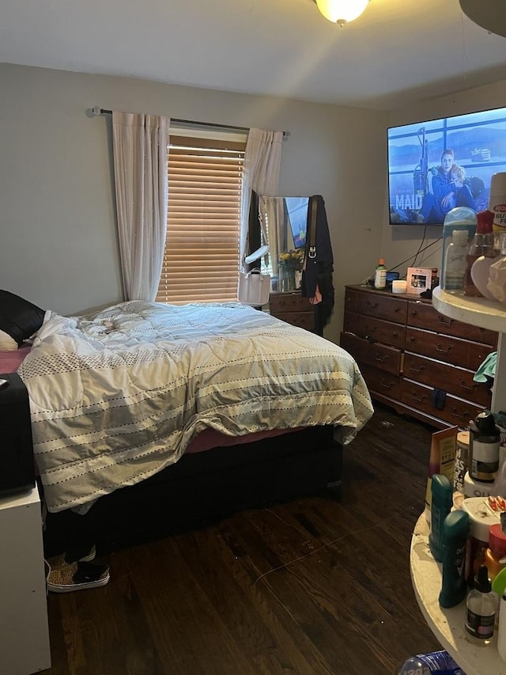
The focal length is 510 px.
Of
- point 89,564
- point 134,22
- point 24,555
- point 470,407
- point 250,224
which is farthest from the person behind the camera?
point 250,224

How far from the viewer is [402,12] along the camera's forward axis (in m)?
2.32

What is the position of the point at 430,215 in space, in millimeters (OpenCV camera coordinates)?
(1322, -907, 3781)

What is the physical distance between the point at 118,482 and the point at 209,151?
8.70 ft

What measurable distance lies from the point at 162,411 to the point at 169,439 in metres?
0.13

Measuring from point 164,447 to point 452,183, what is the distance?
2.71 metres

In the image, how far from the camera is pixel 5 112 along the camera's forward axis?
3.18m

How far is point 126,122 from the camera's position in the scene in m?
3.43

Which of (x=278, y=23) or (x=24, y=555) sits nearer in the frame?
(x=24, y=555)

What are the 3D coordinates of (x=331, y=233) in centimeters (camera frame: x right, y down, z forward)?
(68, -90, 439)

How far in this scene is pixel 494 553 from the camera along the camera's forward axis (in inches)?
31.8

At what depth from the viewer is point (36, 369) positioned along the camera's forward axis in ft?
6.73

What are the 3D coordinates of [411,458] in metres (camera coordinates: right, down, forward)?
(0.99, 0.76, 3.18)

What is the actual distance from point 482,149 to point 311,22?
152cm

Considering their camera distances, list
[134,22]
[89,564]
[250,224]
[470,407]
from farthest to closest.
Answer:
[250,224] > [470,407] > [134,22] > [89,564]

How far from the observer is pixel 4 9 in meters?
2.33

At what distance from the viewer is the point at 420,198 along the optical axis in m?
3.84

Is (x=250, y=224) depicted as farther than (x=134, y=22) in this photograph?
Yes

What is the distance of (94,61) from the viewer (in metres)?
3.07

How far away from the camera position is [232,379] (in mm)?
2336

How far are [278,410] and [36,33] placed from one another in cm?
230

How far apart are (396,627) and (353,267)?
3.18 meters

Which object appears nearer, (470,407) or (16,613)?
(16,613)
